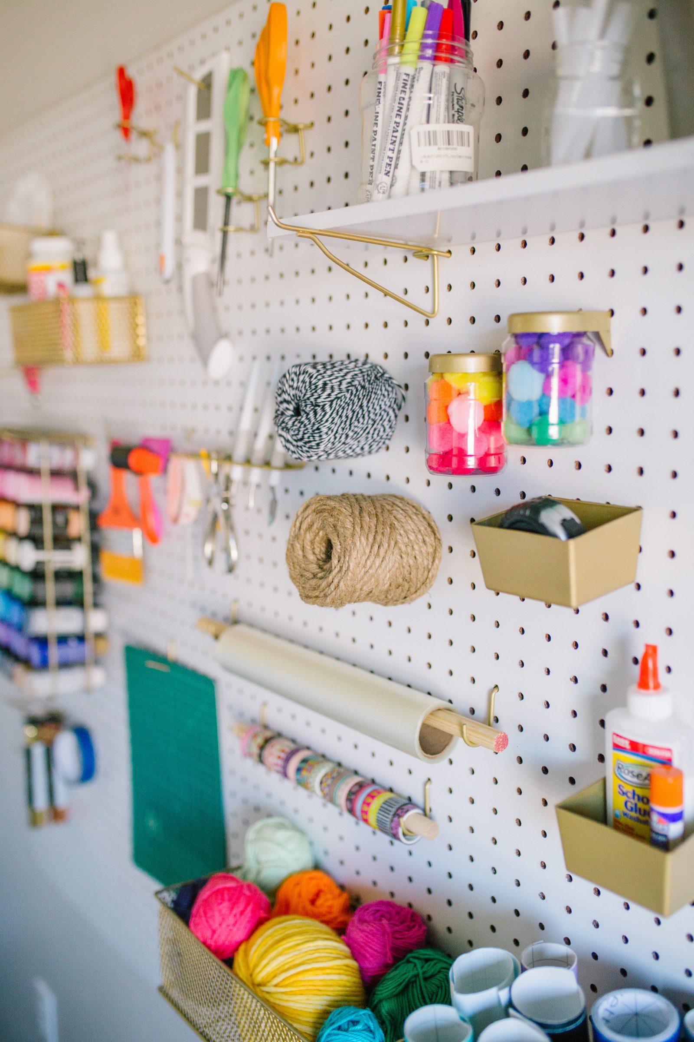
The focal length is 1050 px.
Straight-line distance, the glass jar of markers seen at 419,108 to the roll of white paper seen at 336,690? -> roughly 50.9 cm
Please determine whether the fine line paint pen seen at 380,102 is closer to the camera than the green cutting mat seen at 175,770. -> yes
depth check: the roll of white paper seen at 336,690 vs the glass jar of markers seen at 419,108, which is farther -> the roll of white paper
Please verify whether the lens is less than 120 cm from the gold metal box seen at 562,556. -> yes
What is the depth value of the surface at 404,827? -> roughly 95.2 cm
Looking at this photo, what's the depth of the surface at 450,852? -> roughly 96.7 cm
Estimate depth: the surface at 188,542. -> roughly 131.9 cm
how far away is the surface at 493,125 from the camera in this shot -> roughly 83.8 cm
